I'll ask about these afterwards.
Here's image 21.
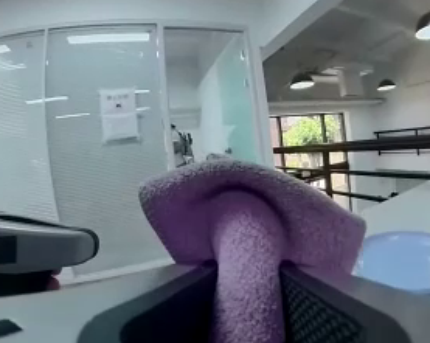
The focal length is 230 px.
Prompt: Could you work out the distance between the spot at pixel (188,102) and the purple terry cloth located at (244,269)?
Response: 2.60 m

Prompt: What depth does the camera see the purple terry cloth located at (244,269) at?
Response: 0.09 m

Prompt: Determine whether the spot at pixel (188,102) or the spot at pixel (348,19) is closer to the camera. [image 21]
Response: the spot at pixel (188,102)

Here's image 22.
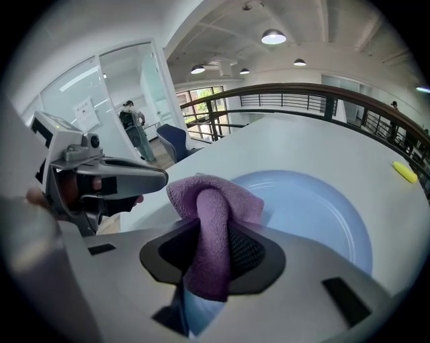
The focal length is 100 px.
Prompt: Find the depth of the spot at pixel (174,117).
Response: 1.84 m

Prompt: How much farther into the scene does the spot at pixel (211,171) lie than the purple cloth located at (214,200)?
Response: 0.16 m

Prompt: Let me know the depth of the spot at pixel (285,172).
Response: 0.16 m

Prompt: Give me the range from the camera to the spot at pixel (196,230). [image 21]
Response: 0.11 m

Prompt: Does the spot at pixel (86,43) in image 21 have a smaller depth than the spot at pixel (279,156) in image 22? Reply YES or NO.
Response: NO

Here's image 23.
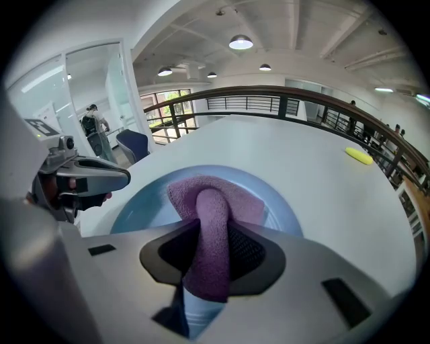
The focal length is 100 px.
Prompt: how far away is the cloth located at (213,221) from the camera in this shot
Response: 0.09 m

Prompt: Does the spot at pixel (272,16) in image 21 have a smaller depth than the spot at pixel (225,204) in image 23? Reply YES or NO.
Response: NO

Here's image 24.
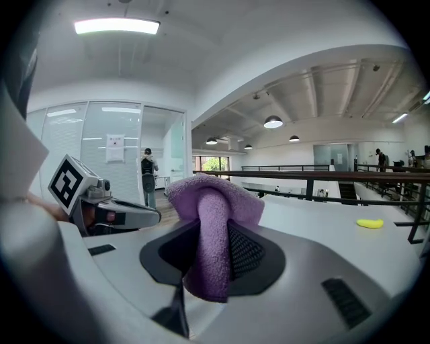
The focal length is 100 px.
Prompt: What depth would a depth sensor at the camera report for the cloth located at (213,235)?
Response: 0.08 m

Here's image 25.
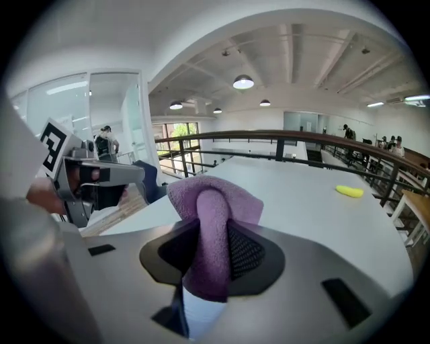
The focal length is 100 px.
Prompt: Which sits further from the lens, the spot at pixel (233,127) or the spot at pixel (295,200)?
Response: the spot at pixel (233,127)

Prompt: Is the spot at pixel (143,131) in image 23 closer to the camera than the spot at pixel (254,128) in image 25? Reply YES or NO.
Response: YES

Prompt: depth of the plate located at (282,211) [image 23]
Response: 0.11 m

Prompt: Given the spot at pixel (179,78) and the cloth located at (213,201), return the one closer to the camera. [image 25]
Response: the cloth located at (213,201)

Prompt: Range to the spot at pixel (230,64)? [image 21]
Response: 2.63 m

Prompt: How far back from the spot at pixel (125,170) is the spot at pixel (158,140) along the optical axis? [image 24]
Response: 0.58 m

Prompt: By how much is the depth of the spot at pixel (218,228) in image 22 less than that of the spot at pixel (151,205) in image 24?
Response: 2.39 m

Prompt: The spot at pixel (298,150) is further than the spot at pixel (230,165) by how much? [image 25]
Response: 4.08 m

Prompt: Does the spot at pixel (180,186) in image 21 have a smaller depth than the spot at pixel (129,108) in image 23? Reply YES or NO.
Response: YES

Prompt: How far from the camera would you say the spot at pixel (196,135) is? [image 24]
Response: 5.54 m

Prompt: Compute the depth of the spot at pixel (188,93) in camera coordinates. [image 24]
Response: 2.22 m

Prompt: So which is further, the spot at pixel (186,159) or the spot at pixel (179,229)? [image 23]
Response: the spot at pixel (186,159)

